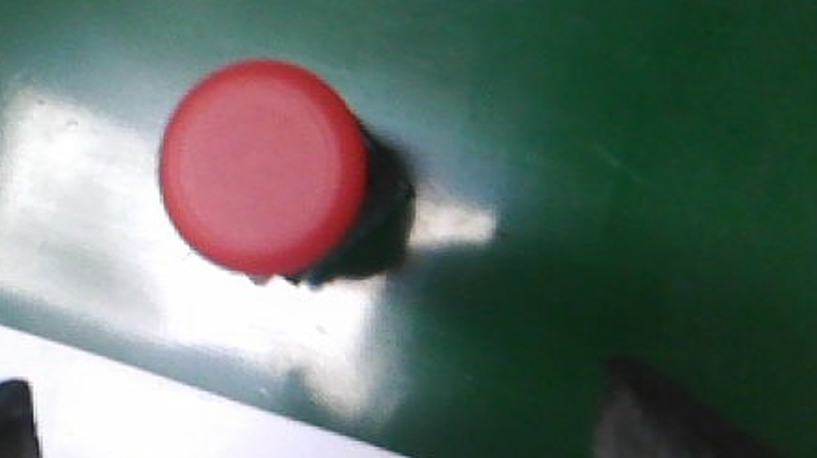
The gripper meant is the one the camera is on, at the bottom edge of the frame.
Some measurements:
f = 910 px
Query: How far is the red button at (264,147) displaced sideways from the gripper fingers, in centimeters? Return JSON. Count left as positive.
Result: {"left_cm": 1.0}
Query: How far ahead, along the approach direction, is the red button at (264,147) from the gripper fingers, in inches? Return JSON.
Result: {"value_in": 1.5}
